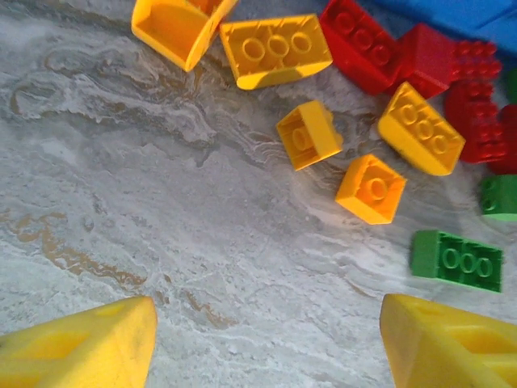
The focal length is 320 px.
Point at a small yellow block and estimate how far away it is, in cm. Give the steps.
Location: (412, 127)
Opposite edges: (400, 154), (440, 114)
Span in the image = √((440 − 400)² + (154 − 114)²) = 57 px
True span ≈ 3.9 cm
Distance from the camera = focal length × true span ÷ span in the image = 320 × 3.9 ÷ 57 = 21.9 cm
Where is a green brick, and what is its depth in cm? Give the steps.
Location: (444, 256)
Opposite edges: (453, 281), (462, 238)
Span in the image = √((462 − 453)² + (281 − 238)²) = 44 px
True span ≈ 3.0 cm
Distance from the camera = focal length × true span ÷ span in the image = 320 × 3.0 ÷ 44 = 21.8 cm
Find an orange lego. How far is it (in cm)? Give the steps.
Location: (372, 187)
Opposite edges: (345, 173), (396, 205)
Span in the image = √((396 − 345)² + (205 − 173)²) = 60 px
True span ≈ 3.7 cm
Distance from the camera = focal length × true span ÷ span in the image = 320 × 3.7 ÷ 60 = 19.7 cm
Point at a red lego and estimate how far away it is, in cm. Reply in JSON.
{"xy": [367, 54], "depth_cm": 20.7}
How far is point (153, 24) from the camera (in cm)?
16.0
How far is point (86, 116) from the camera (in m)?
0.160
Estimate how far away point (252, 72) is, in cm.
17.5
